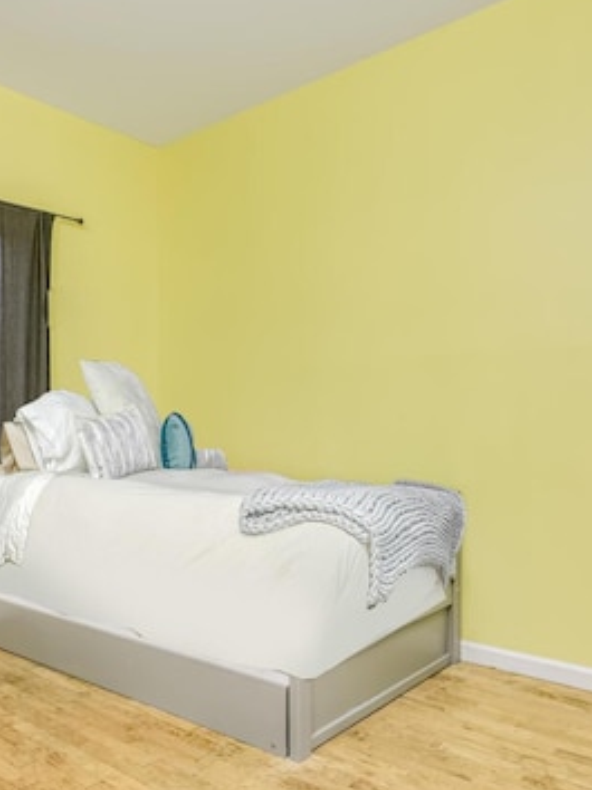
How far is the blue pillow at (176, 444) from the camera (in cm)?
309.2
